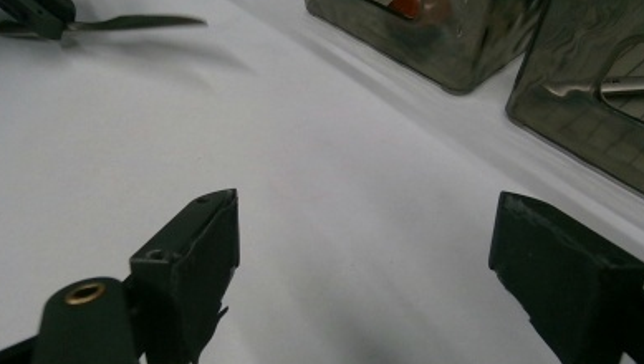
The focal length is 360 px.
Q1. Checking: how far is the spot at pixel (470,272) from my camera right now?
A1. 139mm

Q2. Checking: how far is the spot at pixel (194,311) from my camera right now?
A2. 71mm

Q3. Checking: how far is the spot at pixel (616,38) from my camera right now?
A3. 128mm

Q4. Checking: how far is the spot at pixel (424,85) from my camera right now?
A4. 206mm

